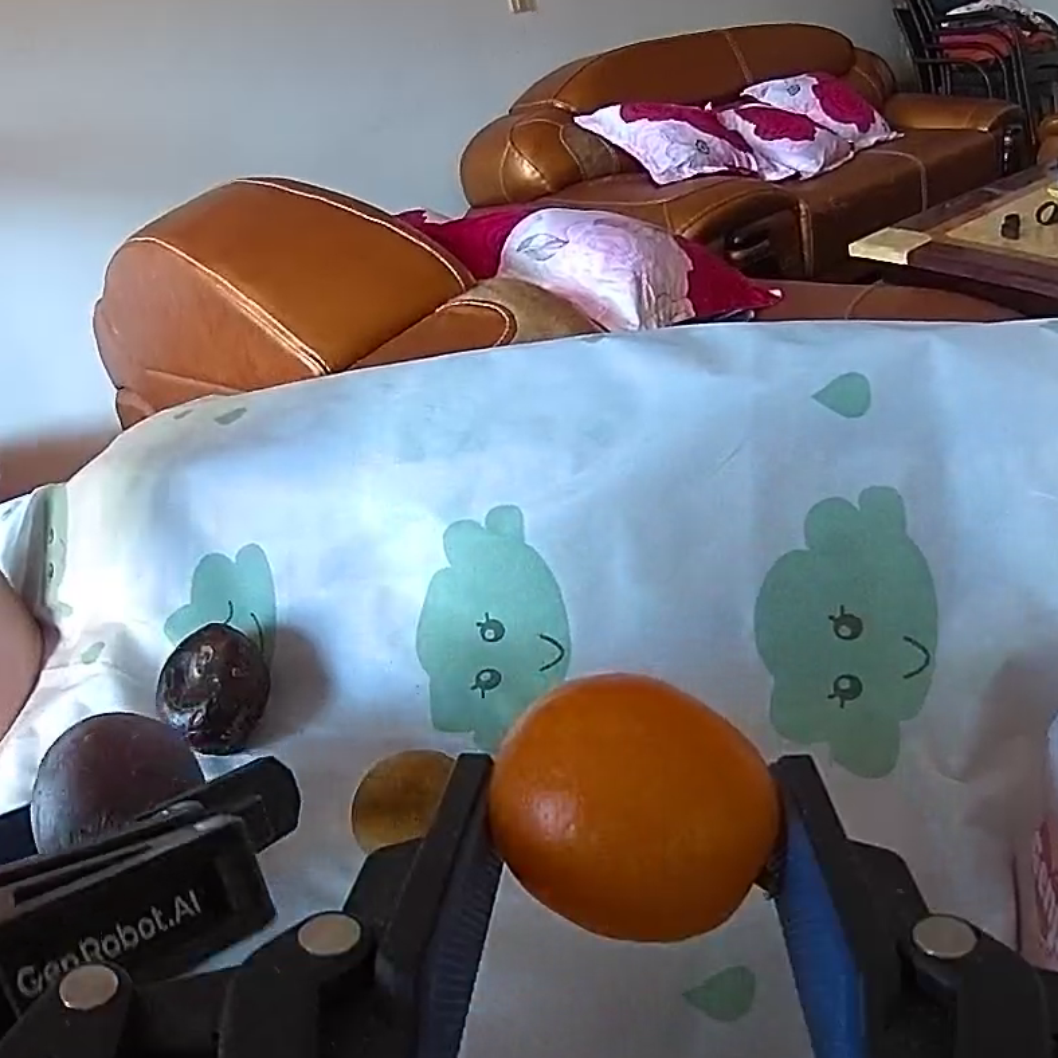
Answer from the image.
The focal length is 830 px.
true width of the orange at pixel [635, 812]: 0.037 m
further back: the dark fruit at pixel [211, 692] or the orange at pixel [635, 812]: the dark fruit
